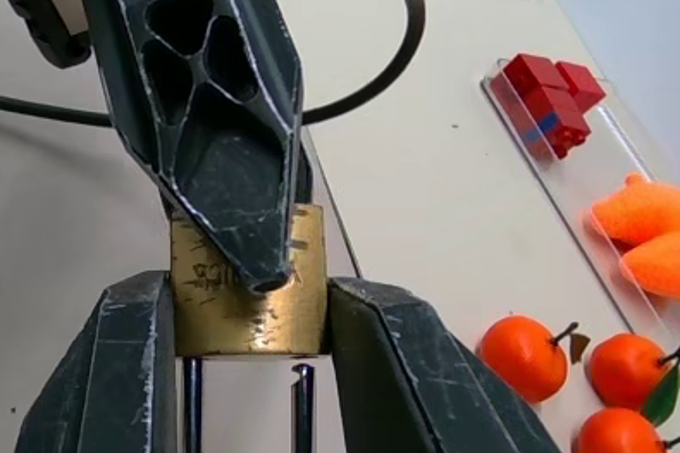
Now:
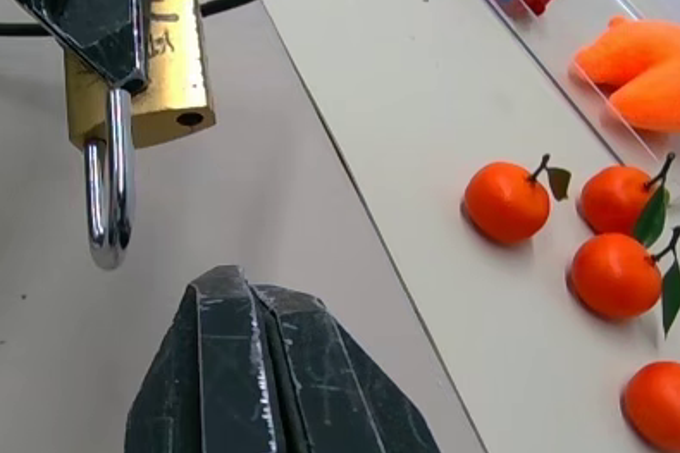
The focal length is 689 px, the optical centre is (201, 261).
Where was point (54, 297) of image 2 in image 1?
hidden
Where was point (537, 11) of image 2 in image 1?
[560, 155]
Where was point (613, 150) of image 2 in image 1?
[621, 310]
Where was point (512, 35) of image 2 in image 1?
[533, 176]
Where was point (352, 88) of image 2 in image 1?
[377, 212]
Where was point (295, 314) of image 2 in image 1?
on the gripper
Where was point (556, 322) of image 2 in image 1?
out of view
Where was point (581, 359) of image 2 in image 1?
out of view
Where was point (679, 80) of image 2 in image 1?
out of view
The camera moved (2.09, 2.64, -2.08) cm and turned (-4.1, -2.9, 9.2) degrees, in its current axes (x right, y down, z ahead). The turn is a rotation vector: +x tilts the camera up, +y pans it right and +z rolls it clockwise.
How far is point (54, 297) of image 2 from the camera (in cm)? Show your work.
In image 1: hidden, so can't triangulate
Depth ≈ 24.2 cm
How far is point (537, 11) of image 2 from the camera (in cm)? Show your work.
In image 1: (560, 155)
Lens distortion: small
Without the rotation = (560, 155) rotated by (4.1, 2.9, -9.2) degrees = (585, 38)
Shift in x = 585 − 537 = 48 px
Pixels from centre = 585 − 201 = 384 px
Depth = (focal length × move right − pixels from centre × move ahead) ÷ shift = (689 × 2.09 − 384 × (-2.08)) ÷ 48 = (1440.01 − (-798.72)) ÷ 48 = 2238.73 ÷ 48 = 46.6 cm
